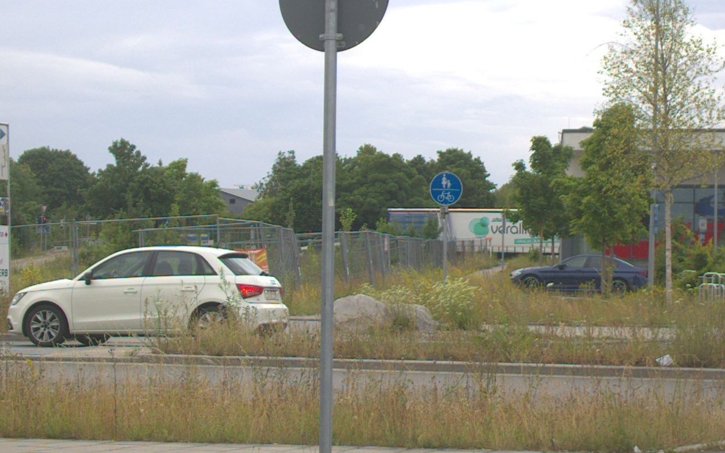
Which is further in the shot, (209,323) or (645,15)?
(645,15)

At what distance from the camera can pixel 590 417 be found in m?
13.1

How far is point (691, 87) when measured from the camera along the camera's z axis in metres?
35.3

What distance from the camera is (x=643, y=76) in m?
36.2

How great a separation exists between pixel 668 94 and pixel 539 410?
2362 cm

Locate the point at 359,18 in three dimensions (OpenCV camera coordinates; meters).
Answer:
(-0.02, -1.00, 9.23)

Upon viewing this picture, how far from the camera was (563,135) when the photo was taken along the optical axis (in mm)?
69029

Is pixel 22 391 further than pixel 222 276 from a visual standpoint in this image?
No

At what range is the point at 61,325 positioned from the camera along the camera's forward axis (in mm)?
26380

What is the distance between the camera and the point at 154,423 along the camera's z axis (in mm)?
13577

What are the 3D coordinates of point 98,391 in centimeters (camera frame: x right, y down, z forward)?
(-215, 134, 1550)

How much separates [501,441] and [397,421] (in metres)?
0.81

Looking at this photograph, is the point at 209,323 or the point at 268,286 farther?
the point at 268,286

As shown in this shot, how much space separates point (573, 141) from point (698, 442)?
5683 cm

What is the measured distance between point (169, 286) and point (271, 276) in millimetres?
1445

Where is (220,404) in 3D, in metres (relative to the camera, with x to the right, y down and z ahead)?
(-1.01, 1.27, 13.63)

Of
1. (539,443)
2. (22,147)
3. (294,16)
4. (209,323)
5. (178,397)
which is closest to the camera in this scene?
(294,16)

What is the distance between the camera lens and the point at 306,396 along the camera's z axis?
536 inches

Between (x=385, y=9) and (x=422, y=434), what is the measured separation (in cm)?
453

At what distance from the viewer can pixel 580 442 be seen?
12475 mm

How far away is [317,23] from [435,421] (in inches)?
178

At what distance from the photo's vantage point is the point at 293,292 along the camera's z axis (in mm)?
25486

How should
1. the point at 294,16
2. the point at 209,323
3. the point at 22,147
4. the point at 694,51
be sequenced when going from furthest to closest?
1. the point at 694,51
2. the point at 22,147
3. the point at 209,323
4. the point at 294,16
